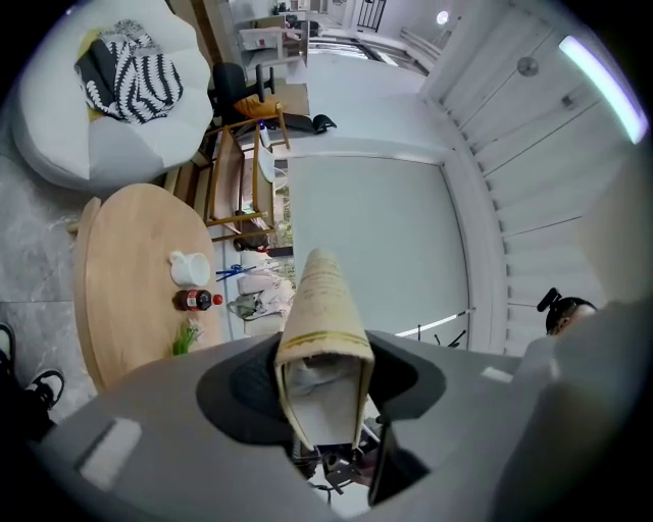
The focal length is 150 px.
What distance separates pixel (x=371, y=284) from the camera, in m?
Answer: 1.24 m
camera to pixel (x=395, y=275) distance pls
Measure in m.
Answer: 1.26 m
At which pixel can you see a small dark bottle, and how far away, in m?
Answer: (x=193, y=301), 0.34 m
